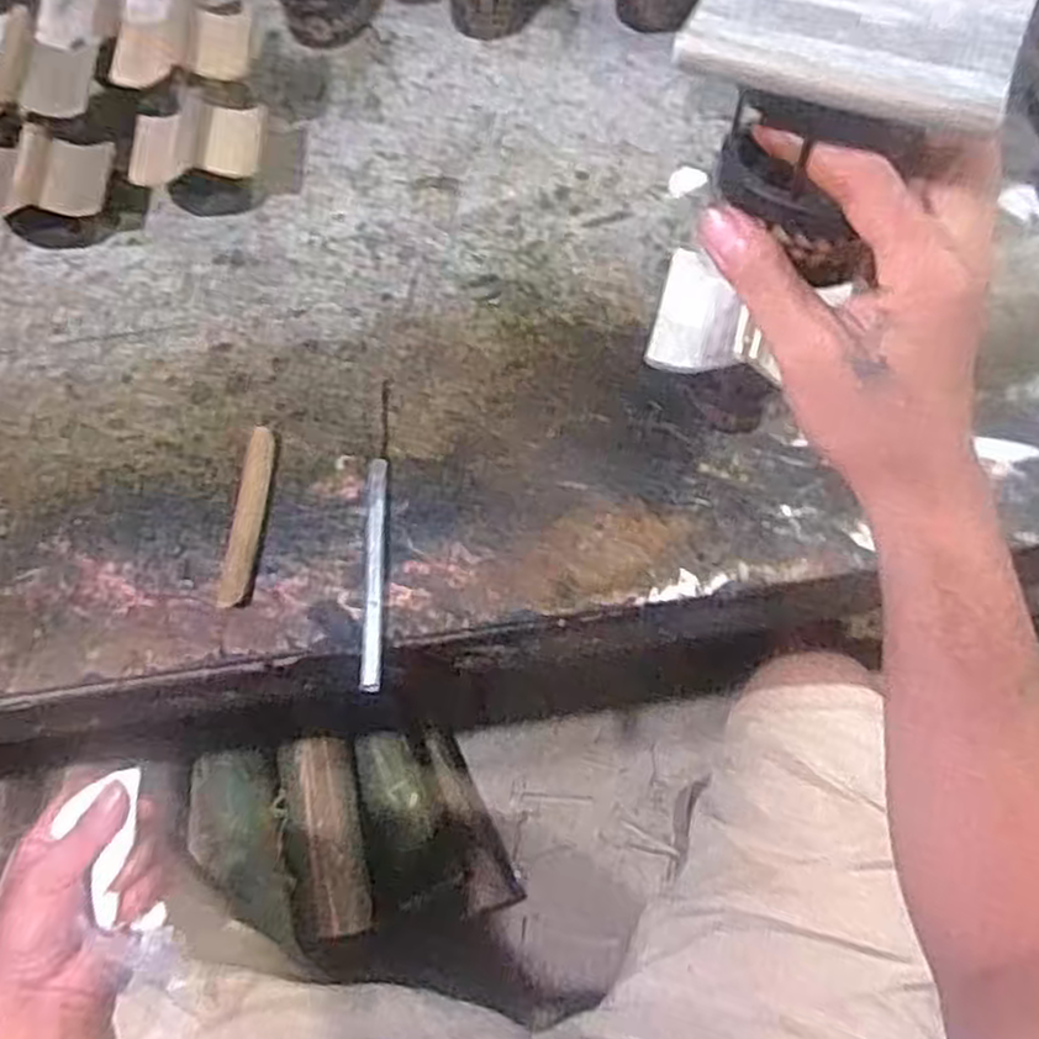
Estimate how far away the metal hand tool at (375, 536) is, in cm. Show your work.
Opposite edges: (383, 383), (371, 693)
Actual size across the view ≈ 21.8 cm
Size in the image = √((383 - 371)² + (693 - 383)²) = 310 px
Focal length ≈ 950 px
Depth = focal length × actual size / size in the image = 950 × 21.8 / 310 = 66.8 cm
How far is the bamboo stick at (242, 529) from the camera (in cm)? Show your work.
Opposite edges: (268, 427), (230, 609)
Actual size across the view ≈ 13.2 cm
Size in the image = √((268 - 230)² + (609 - 427)²) = 186 px
Depth = focal length × actual size / size in the image = 950 × 13.2 / 186 = 67.4 cm
